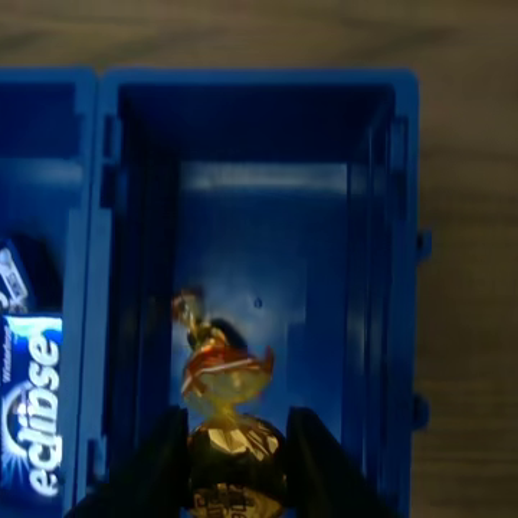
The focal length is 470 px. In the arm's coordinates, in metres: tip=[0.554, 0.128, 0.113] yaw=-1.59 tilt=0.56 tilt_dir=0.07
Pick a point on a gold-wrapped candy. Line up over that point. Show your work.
Gold-wrapped candy: pixel (235, 461)
Spot straight below the gripper: (246, 408)
Gap right in the picture ≈ -0.001 m
Gap up in the picture ≈ -0.006 m
Picture right, in the arm's axes = (cos(yaw), sin(yaw)) = (cos(-1.59), sin(-1.59)) = (-0.019, -1.000)
Picture up, in the arm's axes = (-sin(yaw), cos(yaw)) = (1.000, -0.019)
Move = gap right × picture right + gap up × picture up = -0.001 × (-0.019, -1.000) + (-0.006) × (1.000, -0.019) = (-0.006, 0.001) m
Target = tip + move = (0.554, 0.128) + (-0.006, 0.001) = (0.548, 0.129) m
Length of the move = √((-0.006)² + 0.001²) = 0.006 m
Lined up before moving (within 0.02 m)? 0.006 < 0.02, so yes
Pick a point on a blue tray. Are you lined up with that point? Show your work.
Blue tray: pixel (403, 216)
Spot straight below the gripper: (246, 408)
Gap right in the picture ≈ 0.045 m
Gap up in the picture ≈ 0.049 m
Picture right, in the arm's axes = (cos(yaw), sin(yaw)) = (cos(-1.59), sin(-1.59)) = (-0.019, -1.000)
Picture up, in the arm's axes = (-sin(yaw), cos(yaw)) = (1.000, -0.019)
Move = gap right × picture right + gap up × picture up = 0.045 × (-0.019, -1.000) + 0.049 × (1.000, -0.019) = (0.048, -0.046) m
Target = tip + move = (0.554, 0.128) + (0.048, -0.046) = (0.602, 0.082) m
Length of the move = √(0.048² + (-0.046)²) = 0.066 m
Lined up (within 0.02 m)? 0.066 ≥ 0.02, so no
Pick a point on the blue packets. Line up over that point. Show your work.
Blue packets: pixel (17, 389)
Spot straight below the gripper: (246, 408)
Gap right in the picture ≈ -0.093 m
Gap up in the picture ≈ -0.016 m, ignoring height (the point only appears above the landing spot because of the viewpoint)
Picture right, in the arm's axes = (cos(yaw), sin(yaw)) = (cos(-1.59), sin(-1.59)) = (-0.019, -1.000)
Picture up, in the arm's axes = (-sin(yaw), cos(yaw)) = (1.000, -0.019)
Move = gap right × picture right + gap up × picture up = -0.093 × (-0.019, -1.000) + (-0.016) × (1.000, -0.019) = (-0.014, 0.093) m
Target = tip + move = (0.554, 0.128) + (-0.014, 0.093) = (0.540, 0.221) m
Length of the move = √((-0.014)² + 0.093²) = 0.094 m
Lined up before moving (within 0.02 m)? 0.094 ≥ 0.02, so no
